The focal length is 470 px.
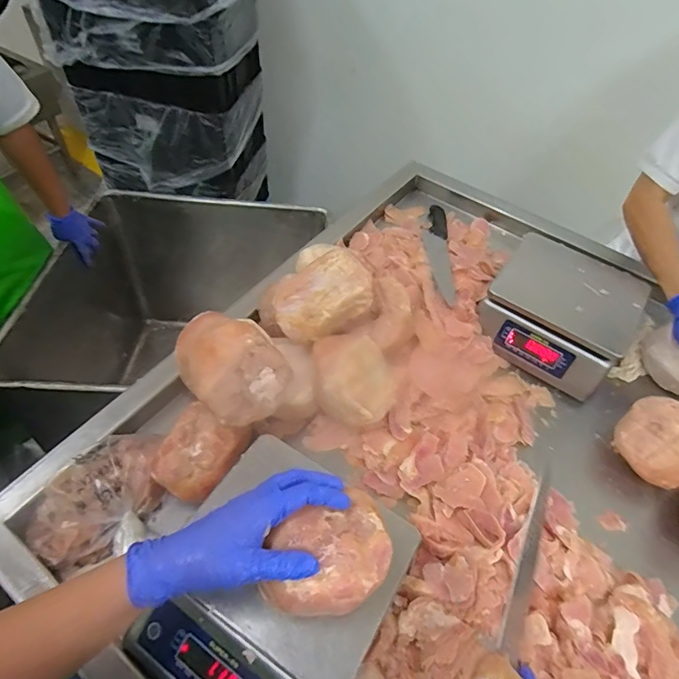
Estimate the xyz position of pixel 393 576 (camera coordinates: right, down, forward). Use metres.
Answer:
(0.056, 0.245, 0.490)

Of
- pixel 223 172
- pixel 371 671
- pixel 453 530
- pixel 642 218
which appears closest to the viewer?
pixel 371 671

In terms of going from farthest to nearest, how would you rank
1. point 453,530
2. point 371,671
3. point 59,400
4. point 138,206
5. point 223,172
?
point 223,172 → point 138,206 → point 59,400 → point 453,530 → point 371,671

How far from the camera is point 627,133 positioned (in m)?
1.598

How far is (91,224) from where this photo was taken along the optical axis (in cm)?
118.0

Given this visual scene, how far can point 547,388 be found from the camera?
0.802m

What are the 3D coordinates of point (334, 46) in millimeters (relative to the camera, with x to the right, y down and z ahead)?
(-15, -987, 1589)

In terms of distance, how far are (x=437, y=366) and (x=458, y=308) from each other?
0.107m

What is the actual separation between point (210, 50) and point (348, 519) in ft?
4.252

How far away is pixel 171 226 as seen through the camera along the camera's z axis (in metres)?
1.377

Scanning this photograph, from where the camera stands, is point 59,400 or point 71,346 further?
point 71,346

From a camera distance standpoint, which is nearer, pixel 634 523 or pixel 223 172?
pixel 634 523

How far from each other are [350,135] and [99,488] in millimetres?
1597

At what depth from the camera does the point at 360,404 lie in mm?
641

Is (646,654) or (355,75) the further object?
(355,75)

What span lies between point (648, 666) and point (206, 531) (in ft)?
1.741

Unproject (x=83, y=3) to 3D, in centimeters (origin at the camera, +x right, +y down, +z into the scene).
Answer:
(-65.1, -85.3, 120.1)

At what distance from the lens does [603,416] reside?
77.6 centimetres

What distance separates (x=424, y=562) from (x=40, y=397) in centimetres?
98.9

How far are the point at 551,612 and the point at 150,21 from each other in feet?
4.876

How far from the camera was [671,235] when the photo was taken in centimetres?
82.1

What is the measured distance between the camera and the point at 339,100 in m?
1.715

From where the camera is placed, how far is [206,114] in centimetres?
136.4
